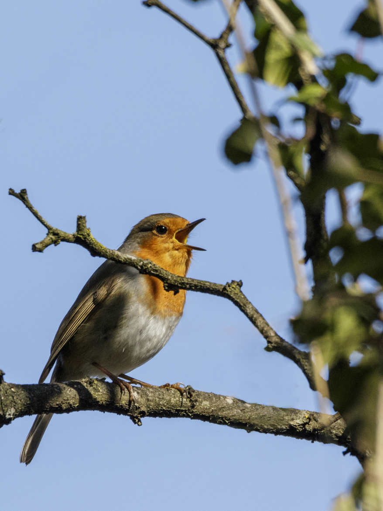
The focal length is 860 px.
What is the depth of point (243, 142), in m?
0.195
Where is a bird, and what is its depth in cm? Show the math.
Location: (120, 313)
Edges: (20, 460), (185, 219)
Apparent size = √((185 − 20)² + (460 − 219)²) = 292 px
Actual size ≈ 13.7 cm
Distance from the camera = focal length × actual size / apparent size = 860 × 13.7 / 292 = 40.3 cm
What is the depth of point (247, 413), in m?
0.334
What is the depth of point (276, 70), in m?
0.199
